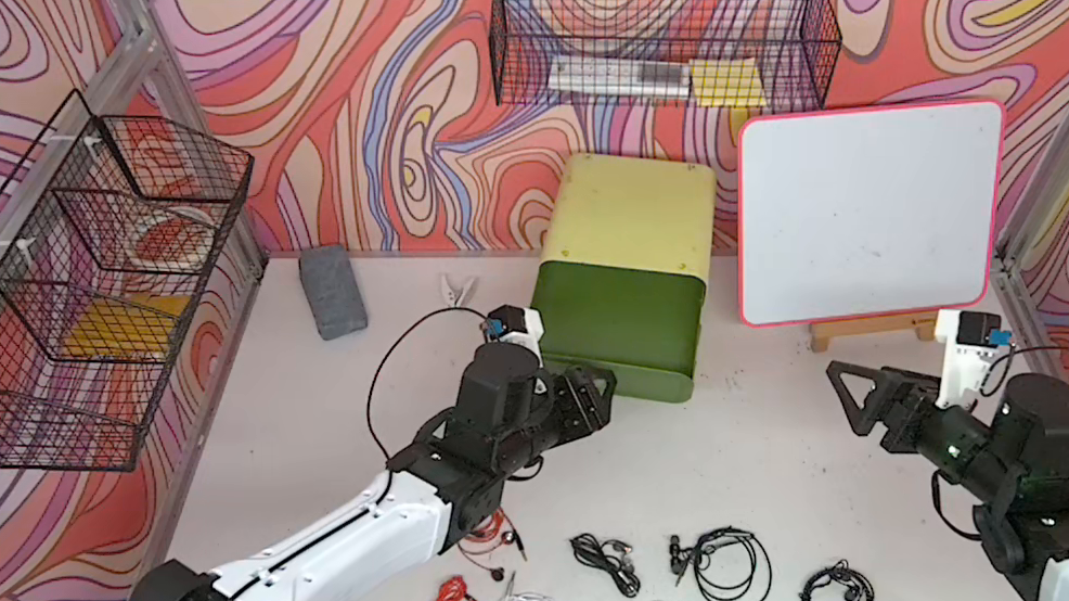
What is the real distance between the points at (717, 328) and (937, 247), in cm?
31.0
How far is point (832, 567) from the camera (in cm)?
88.9
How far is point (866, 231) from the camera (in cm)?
103.5
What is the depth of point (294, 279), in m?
1.18
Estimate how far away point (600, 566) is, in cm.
90.7
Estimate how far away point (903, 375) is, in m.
0.82
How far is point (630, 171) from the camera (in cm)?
100.5
